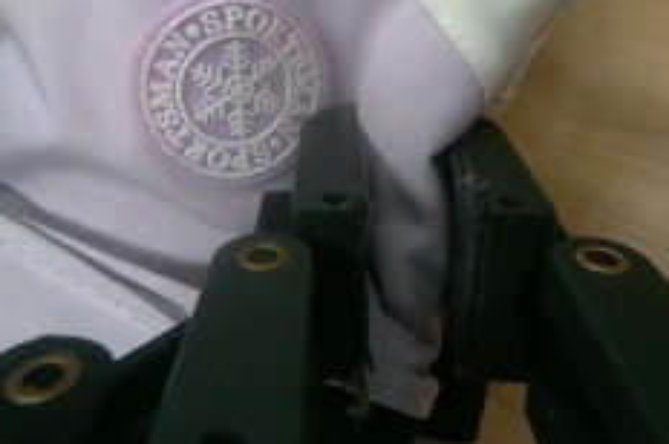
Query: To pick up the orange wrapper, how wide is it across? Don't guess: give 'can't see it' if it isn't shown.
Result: can't see it
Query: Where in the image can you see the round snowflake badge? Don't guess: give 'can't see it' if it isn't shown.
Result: 232,87
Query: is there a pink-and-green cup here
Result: No
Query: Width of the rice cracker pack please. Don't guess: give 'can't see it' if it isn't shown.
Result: can't see it
